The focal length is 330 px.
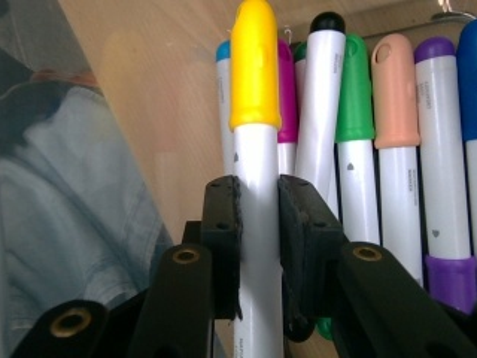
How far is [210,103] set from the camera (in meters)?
0.178

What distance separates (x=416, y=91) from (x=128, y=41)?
0.158m

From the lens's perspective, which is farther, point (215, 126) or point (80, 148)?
point (80, 148)

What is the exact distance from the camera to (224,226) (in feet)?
0.246

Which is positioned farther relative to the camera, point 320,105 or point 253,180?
point 320,105

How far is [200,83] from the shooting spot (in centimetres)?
18.0

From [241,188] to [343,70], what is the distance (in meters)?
0.078

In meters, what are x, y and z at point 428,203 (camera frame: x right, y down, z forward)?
(0.077, 0.010, 0.133)

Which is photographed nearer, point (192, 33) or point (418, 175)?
point (418, 175)

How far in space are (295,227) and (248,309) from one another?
0.029 m

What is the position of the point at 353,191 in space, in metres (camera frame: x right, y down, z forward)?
(0.049, 0.005, 0.140)

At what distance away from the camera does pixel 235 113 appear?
10.0 cm

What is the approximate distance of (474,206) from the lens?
0.422ft

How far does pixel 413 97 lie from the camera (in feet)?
0.436

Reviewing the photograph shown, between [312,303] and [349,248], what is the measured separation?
1.6cm

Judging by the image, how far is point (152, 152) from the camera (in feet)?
0.625

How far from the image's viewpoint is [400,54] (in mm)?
132
